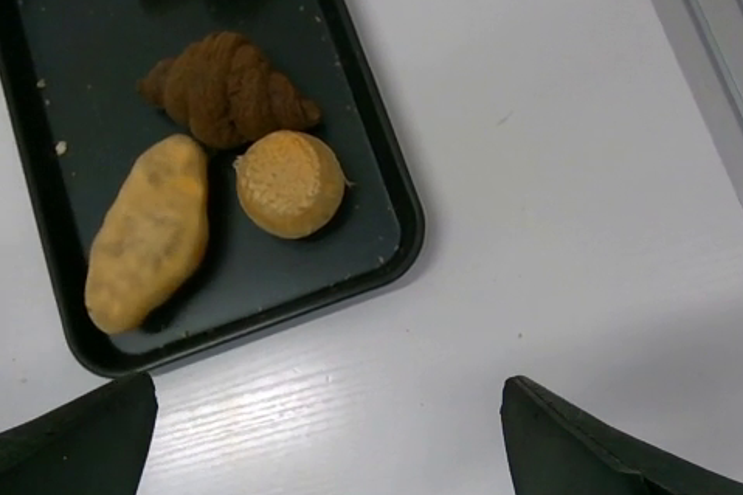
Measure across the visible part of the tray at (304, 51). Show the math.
Actual span: about 24.1 cm
Edge pixels: (24, 168), (373, 80)
Span in the image = sqrt((373 - 24)^2 + (168 - 80)^2) = 360 px
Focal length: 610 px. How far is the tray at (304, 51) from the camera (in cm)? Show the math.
Distance from the camera = focal length * actual span / span in the image = 610 * 24.1 / 360 = 40.8 cm
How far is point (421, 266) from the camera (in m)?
0.382
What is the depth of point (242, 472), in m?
0.384
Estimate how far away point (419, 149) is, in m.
0.391
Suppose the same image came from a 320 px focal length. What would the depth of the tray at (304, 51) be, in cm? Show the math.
Distance from the camera = focal length * actual span / span in the image = 320 * 24.1 / 360 = 21.4 cm
